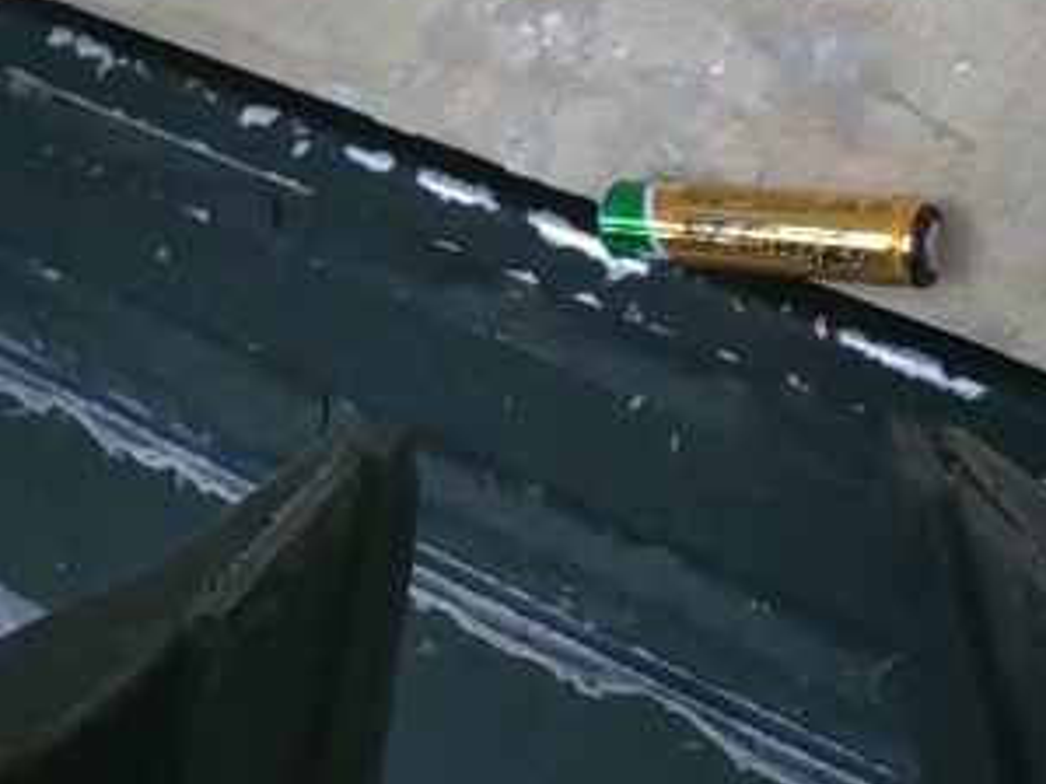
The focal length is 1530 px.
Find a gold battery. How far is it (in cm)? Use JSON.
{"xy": [788, 232], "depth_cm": 18.3}
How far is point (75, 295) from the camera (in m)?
0.252
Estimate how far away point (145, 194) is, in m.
0.239
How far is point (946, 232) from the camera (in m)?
0.183
